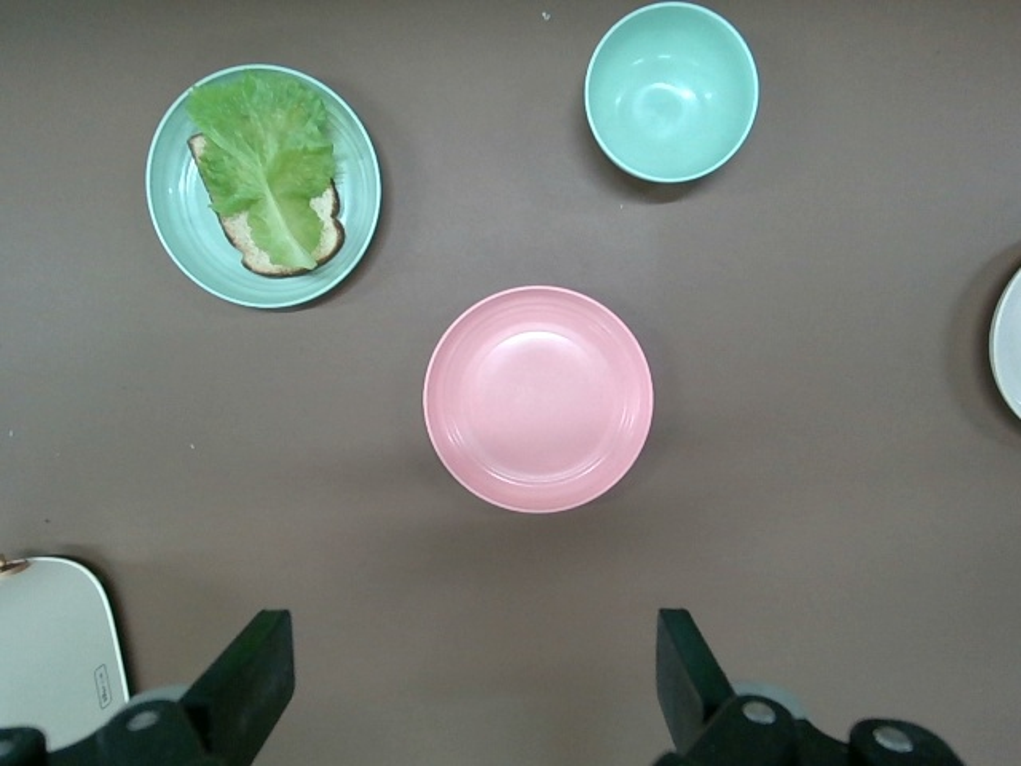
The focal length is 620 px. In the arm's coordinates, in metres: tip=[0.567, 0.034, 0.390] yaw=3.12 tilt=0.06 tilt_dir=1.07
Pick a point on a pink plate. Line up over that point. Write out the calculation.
Pink plate: pixel (540, 401)
Where the gripper would land: (516, 397)
Error right in the picture: about 0.021 m
Error up in the picture: about -0.005 m
Picture right, in the arm's axes = (cos(yaw), sin(yaw)) = (cos(3.12), sin(3.12)) = (-1.000, 0.022)
Picture up, in the arm's axes = (-sin(yaw), cos(yaw)) = (-0.022, -1.000)
Move = error right * picture right + error up * picture up = 0.021 * (-1.000, 0.022) + (-0.005) * (-0.022, -1.000) = (-0.021, 0.005) m
Target = tip + move = (0.567, 0.034) + (-0.021, 0.005) = (0.546, 0.039) m
Length of the move = sqrt((-0.021)^2 + 0.005^2) = 0.022 m
Lined up before the move (within 0.02 m)? 0.022 >= 0.02, so no
